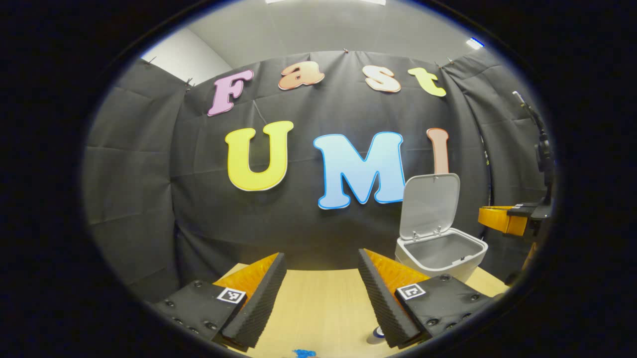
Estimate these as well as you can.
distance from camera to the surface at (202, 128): 67cm
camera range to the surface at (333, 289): 51cm
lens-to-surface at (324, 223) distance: 63cm
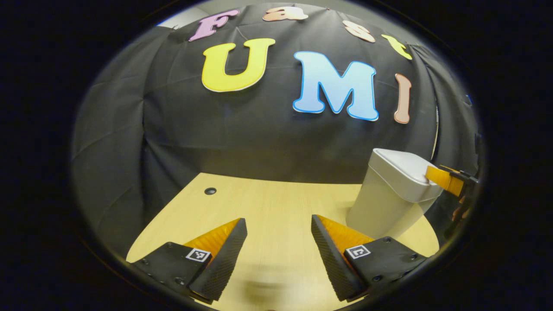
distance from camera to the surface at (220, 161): 63cm
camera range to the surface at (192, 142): 59cm
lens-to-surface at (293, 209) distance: 48cm
